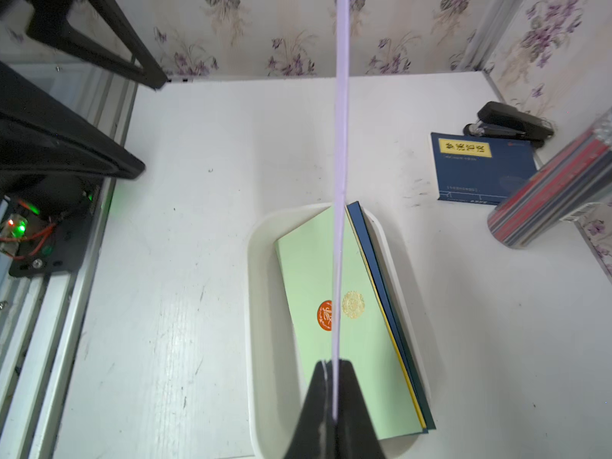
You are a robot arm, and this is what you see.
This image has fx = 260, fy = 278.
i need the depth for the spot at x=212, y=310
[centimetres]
approximately 32.8 cm
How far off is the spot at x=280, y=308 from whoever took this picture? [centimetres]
approximately 32.8 cm
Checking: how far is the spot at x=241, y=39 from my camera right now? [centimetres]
approximately 52.6 cm
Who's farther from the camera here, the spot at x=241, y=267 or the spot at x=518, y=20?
the spot at x=518, y=20
